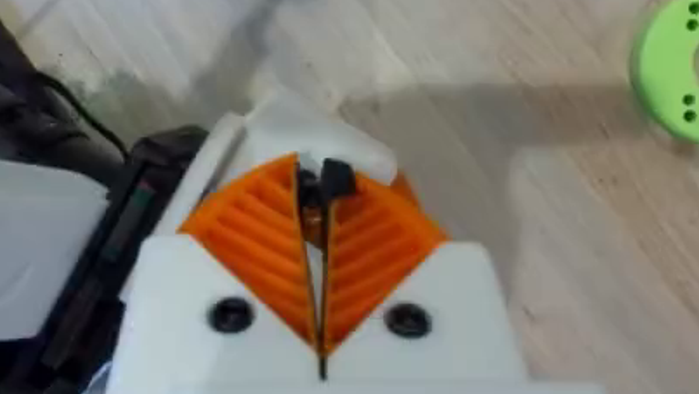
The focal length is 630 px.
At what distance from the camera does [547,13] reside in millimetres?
368

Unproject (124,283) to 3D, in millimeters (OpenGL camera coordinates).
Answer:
(-76, -29, -212)

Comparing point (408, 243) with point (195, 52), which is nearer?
point (408, 243)

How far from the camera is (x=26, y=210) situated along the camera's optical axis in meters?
0.185

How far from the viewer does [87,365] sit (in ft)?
0.743

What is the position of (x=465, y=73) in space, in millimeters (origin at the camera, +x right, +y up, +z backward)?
(69, 73, -377)

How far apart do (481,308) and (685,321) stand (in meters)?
0.310

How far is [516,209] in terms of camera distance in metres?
0.387

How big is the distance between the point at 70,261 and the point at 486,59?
26.2 centimetres

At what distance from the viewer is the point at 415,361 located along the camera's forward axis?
118mm

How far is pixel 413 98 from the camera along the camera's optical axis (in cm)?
38.3

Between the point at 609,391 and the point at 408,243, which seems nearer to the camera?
the point at 408,243

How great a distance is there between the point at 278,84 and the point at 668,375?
289 mm

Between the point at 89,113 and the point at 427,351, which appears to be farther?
the point at 89,113

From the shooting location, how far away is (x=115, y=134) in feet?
1.332

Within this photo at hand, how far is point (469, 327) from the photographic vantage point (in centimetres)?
12.7

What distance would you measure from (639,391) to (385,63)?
245mm

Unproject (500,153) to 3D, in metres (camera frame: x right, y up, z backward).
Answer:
(0.089, 0.026, -0.383)

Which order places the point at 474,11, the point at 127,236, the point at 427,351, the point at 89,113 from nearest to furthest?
the point at 427,351 < the point at 127,236 < the point at 474,11 < the point at 89,113

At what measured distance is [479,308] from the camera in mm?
131

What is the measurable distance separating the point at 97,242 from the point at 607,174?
290 mm

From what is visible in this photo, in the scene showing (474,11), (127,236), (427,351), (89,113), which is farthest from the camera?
(89,113)

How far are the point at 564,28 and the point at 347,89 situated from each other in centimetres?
13.0
